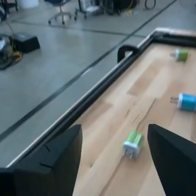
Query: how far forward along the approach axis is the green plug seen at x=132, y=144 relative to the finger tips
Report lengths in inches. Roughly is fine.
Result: 6 in
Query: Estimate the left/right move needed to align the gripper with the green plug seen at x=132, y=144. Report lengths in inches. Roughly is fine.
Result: Right: 2 in
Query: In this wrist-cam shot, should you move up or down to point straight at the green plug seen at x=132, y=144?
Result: Down
